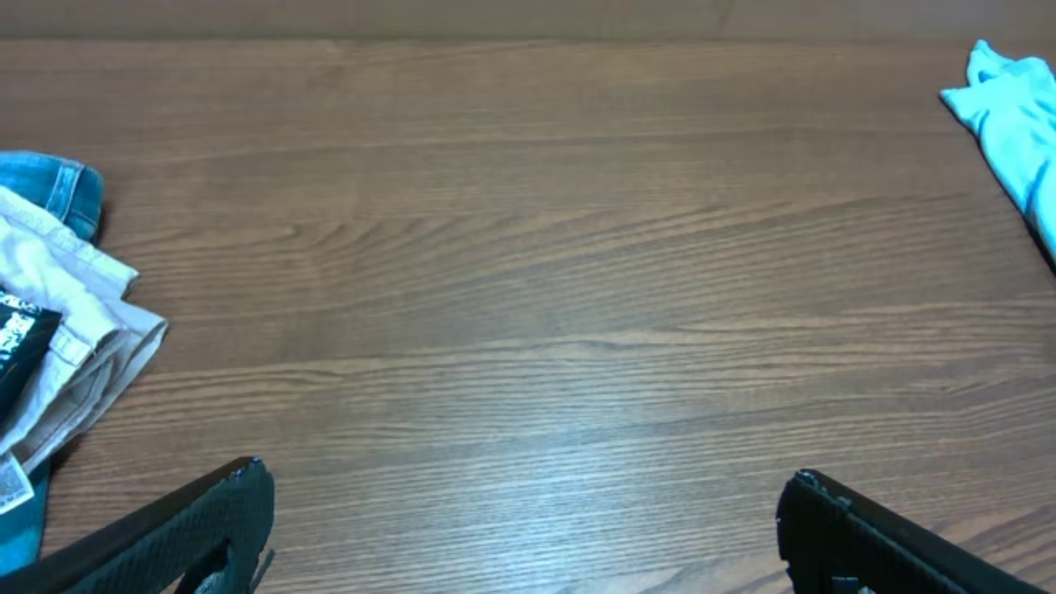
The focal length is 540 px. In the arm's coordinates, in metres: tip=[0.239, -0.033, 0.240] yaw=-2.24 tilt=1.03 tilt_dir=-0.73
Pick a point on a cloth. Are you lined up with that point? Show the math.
Cloth: at (56, 182)
Going straight down, the gripper lands at: (478, 592)
Error right in the image ≈ -0.308 m
Error up in the image ≈ 0.240 m
Image right, in the arm's axes = (cos(yaw), sin(yaw)) = (cos(-2.24), sin(-2.24)) = (-0.620, -0.784)
Image up, in the arm's axes = (-sin(yaw), cos(yaw)) = (0.784, -0.620)
Move = error right × image right + error up × image up = -0.308 × (-0.620, -0.784) + 0.240 × (0.784, -0.620) = (0.379, 0.093) m
New position = tip + move = (0.239, -0.033) + (0.379, 0.093) = (0.618, 0.060) m
Length of the move = √(0.379² + 0.093²) = 0.390 m
Lined up (within 0.02 m)? 0.390 ≥ 0.02, so no
